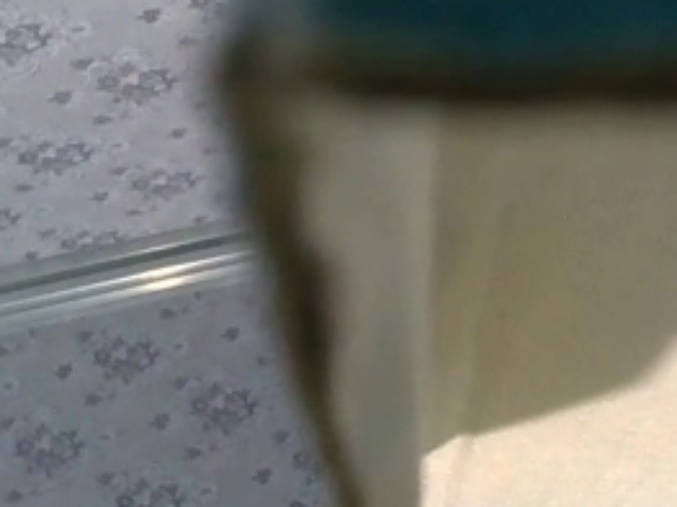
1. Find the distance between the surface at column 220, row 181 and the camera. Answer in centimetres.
74.7 cm
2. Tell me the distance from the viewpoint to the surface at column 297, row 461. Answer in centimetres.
73.4 cm
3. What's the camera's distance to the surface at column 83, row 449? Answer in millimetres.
740 mm
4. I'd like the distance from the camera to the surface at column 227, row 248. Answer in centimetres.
79.8 cm
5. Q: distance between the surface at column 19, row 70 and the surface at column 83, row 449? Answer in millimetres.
288 mm
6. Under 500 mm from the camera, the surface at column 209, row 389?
no
